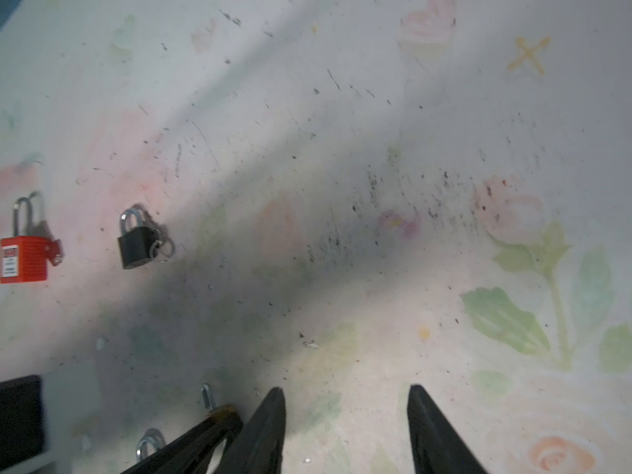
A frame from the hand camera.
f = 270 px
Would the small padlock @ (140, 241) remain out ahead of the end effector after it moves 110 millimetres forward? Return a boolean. true
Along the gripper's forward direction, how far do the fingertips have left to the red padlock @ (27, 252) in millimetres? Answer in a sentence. The red padlock @ (27, 252) is 188 millimetres ahead.
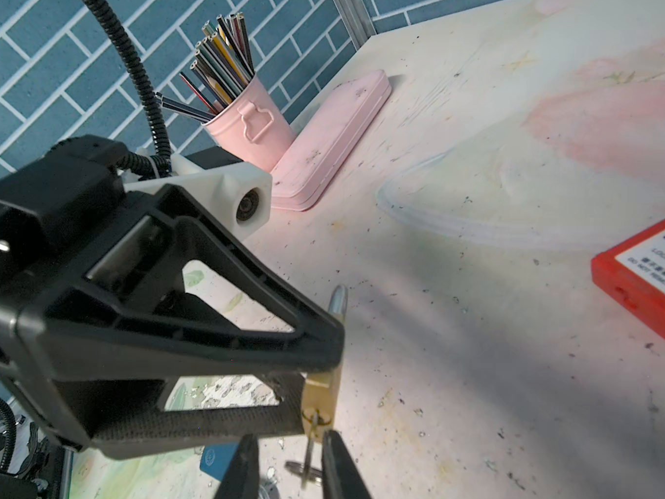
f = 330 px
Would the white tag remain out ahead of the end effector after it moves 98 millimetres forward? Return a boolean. false
